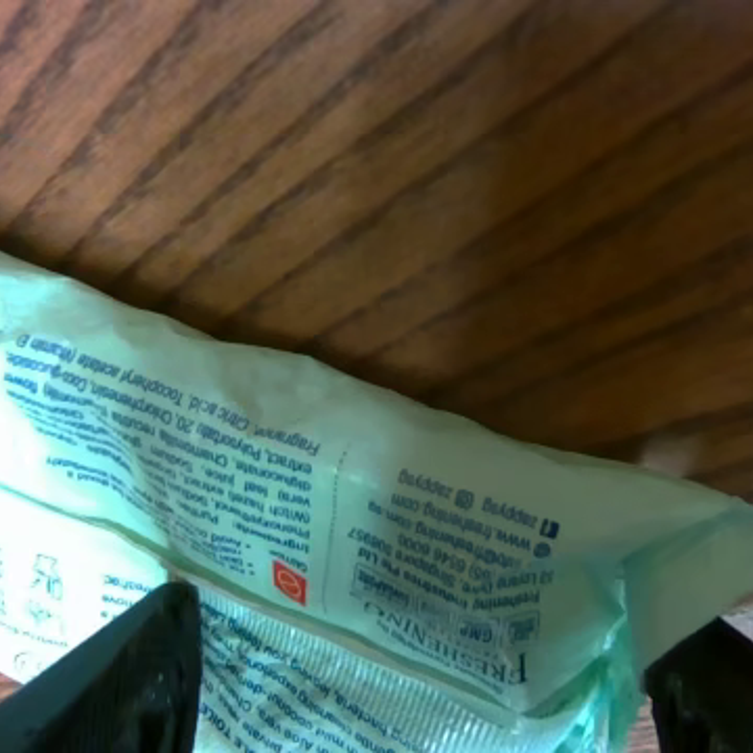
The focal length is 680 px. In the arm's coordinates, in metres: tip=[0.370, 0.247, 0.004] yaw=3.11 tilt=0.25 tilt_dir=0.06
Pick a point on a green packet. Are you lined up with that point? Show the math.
Green packet: at (454, 574)
Where the gripper would land: (440, 622)
Gap right in the picture: about 0.004 m
Gap up in the picture: about 0.014 m
Picture right, in the arm's axes = (cos(yaw), sin(yaw)) = (cos(3.11), sin(3.11)) = (-1.000, 0.032)
Picture up, in the arm's axes = (-sin(yaw), cos(yaw)) = (-0.032, -1.000)
Move = gap right * picture right + gap up * picture up = 0.004 * (-1.000, 0.032) + 0.014 * (-0.032, -1.000) = (-0.004, -0.014) m
Goal = tip + move = (0.370, 0.247) + (-0.004, -0.014) = (0.366, 0.233) m
Length of the move = sqrt((-0.004)^2 + (-0.014)^2) = 0.015 m
Lined up (within 0.02 m)? 0.015 < 0.02, so yes
